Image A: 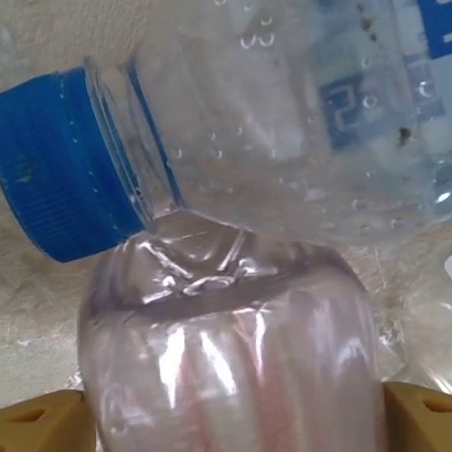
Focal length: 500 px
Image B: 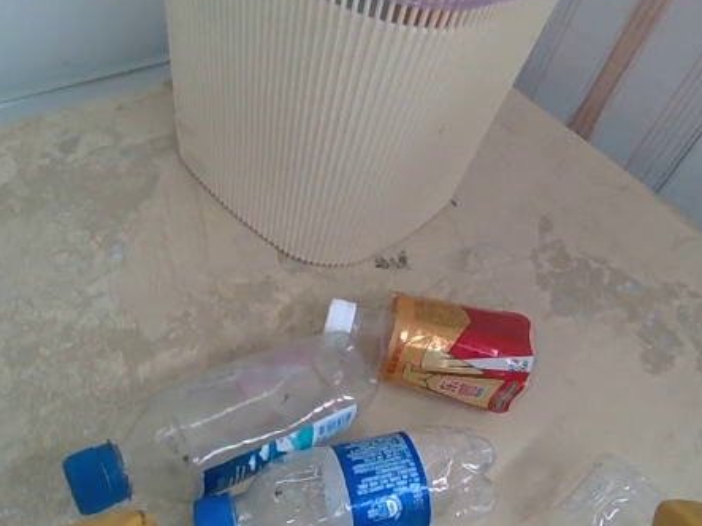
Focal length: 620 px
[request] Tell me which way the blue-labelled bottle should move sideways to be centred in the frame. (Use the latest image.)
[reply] Right.
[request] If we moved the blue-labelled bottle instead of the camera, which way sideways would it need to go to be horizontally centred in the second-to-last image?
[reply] Left.
